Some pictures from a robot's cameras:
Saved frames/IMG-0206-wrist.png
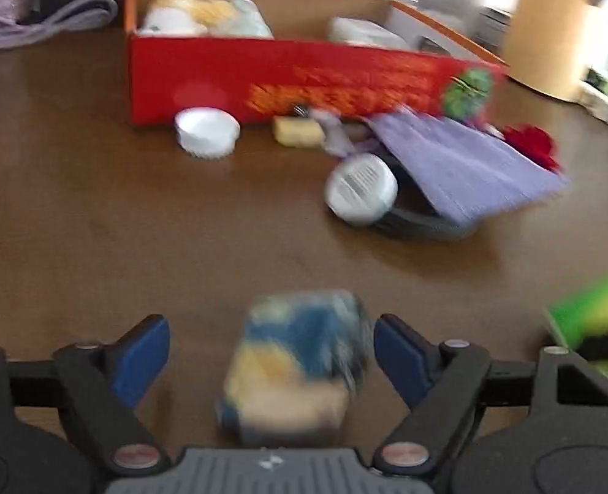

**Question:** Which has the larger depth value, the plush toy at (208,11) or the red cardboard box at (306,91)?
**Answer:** the plush toy

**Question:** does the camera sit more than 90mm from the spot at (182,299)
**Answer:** yes

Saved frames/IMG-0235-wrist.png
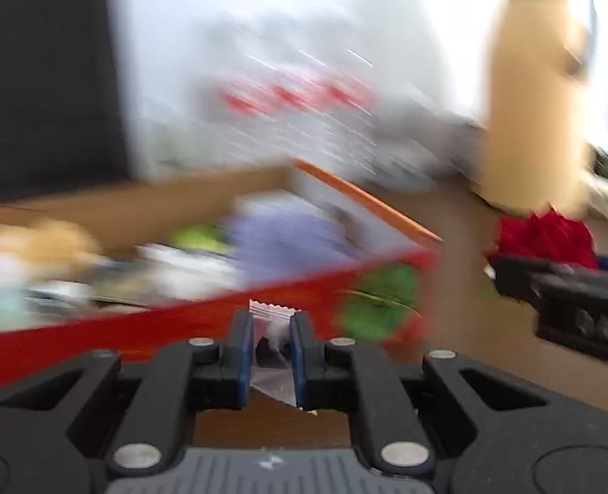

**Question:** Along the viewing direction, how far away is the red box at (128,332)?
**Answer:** 206mm

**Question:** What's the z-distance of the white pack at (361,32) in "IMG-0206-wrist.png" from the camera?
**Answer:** 447mm

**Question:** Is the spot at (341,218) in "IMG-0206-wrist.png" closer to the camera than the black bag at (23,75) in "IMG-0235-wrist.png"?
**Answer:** yes

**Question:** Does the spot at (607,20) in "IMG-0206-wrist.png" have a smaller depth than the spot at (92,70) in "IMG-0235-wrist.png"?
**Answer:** no

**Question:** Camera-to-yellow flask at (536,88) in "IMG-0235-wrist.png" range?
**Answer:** 423mm

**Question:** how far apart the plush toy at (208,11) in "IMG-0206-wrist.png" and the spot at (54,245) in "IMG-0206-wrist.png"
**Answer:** 313mm

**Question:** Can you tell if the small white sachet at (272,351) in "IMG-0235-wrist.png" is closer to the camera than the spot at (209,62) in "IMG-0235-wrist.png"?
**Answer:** yes

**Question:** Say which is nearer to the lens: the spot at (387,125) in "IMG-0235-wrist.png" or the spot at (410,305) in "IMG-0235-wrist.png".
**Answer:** the spot at (410,305) in "IMG-0235-wrist.png"

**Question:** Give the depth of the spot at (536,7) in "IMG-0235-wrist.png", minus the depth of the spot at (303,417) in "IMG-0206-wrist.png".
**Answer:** 261mm

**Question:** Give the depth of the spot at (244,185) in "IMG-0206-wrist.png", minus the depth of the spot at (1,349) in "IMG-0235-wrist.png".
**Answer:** 80mm

